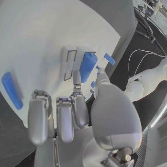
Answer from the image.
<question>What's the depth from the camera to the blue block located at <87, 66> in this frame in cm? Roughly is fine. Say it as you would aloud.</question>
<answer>thirteen centimetres</answer>
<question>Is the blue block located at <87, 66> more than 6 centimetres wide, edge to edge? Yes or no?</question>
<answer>no</answer>
